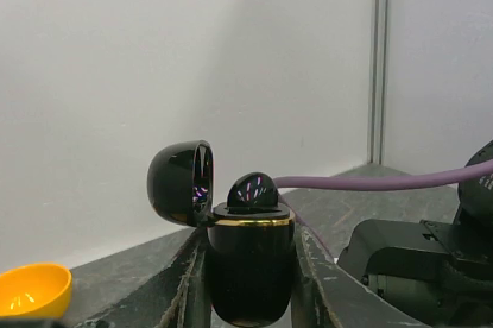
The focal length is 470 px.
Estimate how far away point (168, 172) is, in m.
0.115
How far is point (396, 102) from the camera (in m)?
1.035
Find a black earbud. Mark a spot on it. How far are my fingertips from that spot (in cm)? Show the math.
Where the fingertips would meet: at (254, 238), depth ≈ 14.9 cm
Black earbud: at (251, 262), depth ≈ 11.8 cm
Ahead = object depth - fingertip depth = 11.8 - 14.9 = -3.1 cm
Right of the fingertips ≈ 0.0 cm
Down from the fingertips ≈ 0.2 cm
Distance = sqrt(ahead^2 + right^2 + down^2) = sqrt((-3.1)^2 + 0.0^2 + 0.2^2) = 3.1 cm
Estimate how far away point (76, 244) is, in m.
0.745
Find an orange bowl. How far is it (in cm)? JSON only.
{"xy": [35, 290], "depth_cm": 60.5}
